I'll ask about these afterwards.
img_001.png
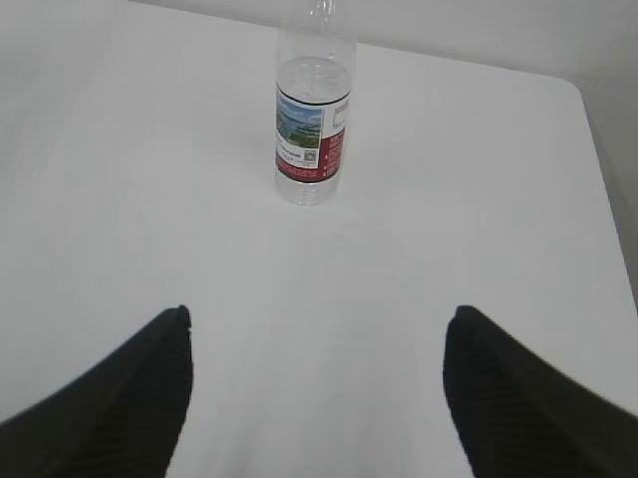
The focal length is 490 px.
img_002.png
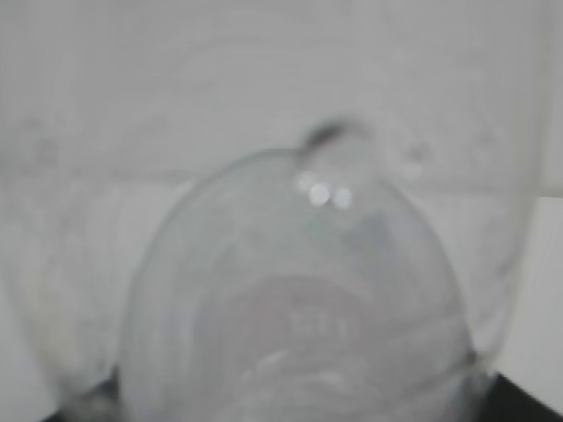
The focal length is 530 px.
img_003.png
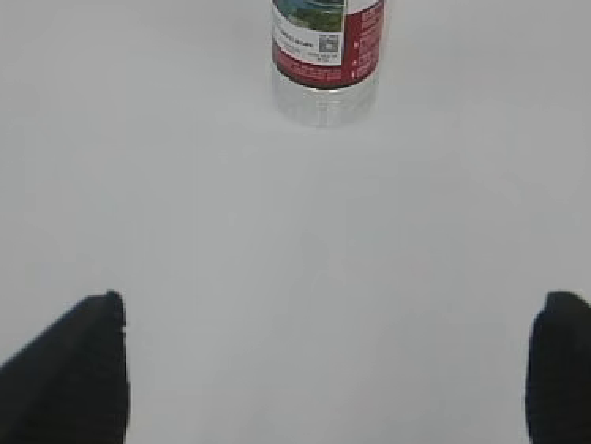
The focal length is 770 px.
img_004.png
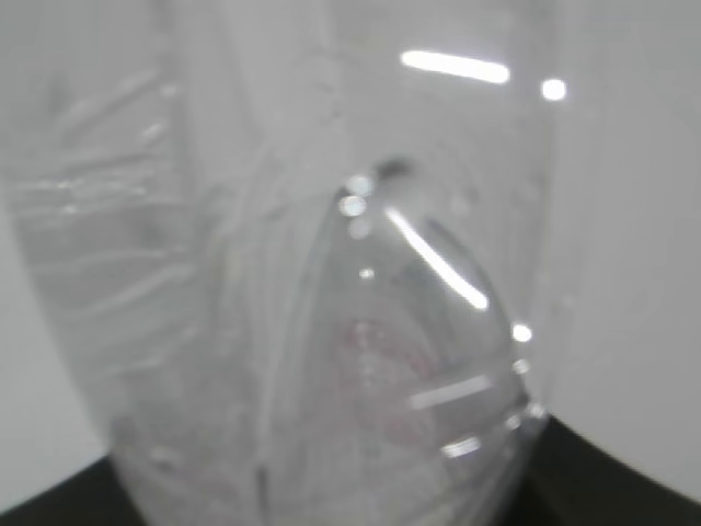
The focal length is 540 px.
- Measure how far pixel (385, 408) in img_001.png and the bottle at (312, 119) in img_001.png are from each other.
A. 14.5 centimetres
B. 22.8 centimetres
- B
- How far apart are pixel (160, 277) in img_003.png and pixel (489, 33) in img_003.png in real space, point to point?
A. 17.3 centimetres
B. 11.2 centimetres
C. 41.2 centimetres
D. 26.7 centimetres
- D
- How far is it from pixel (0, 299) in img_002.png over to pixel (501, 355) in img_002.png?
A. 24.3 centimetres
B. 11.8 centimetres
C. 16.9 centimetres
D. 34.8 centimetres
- D
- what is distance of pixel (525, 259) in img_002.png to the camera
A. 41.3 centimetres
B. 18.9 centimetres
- A
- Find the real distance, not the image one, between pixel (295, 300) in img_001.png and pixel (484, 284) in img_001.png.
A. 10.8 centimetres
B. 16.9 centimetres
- B
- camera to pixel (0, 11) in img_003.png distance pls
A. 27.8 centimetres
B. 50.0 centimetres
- B
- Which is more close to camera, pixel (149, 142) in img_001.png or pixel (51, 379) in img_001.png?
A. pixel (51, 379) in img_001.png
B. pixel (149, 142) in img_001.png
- A
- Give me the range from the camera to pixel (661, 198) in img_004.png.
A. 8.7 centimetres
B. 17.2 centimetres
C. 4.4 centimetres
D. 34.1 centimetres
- D
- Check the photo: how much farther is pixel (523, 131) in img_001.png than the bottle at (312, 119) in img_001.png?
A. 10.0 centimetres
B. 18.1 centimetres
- B
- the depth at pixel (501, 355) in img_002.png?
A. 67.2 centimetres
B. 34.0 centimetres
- B
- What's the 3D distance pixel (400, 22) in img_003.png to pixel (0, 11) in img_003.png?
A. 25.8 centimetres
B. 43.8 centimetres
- A
